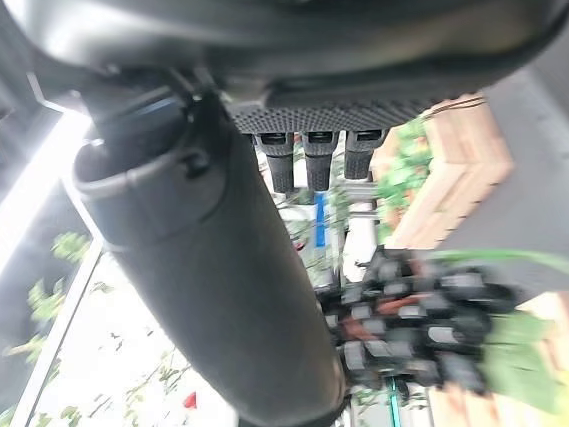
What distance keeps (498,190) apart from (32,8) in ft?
2.517

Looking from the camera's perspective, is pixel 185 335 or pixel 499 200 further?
pixel 499 200

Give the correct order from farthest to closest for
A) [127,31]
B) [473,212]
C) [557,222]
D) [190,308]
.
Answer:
[473,212], [557,222], [190,308], [127,31]

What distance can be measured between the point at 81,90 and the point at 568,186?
0.648 metres

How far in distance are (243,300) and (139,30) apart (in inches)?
2.09

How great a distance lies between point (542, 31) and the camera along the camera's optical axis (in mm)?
45

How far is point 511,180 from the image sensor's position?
1.979 ft

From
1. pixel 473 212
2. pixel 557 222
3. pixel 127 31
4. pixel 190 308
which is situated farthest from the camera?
pixel 473 212

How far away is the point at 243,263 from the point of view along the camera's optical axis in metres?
0.064

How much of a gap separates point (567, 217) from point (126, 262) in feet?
2.106

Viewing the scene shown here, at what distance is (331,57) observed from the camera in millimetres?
47

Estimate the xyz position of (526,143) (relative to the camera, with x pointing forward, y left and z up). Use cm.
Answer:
(56.7, -45.1, 13.0)

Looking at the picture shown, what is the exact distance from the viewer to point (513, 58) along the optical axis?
48 mm

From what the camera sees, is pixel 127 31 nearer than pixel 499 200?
Yes

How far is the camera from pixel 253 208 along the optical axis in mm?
63

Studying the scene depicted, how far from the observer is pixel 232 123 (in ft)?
0.201

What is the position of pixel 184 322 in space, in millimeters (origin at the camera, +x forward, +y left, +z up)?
(68, 23, -25)

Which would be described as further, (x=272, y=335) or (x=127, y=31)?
(x=272, y=335)

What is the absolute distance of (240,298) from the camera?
0.067 m

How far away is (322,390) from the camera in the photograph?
0.322ft

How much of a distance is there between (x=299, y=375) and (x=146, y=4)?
0.302 ft

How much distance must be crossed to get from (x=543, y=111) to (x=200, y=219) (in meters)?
0.684

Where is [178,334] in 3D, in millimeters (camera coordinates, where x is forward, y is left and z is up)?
(70, 25, -29)
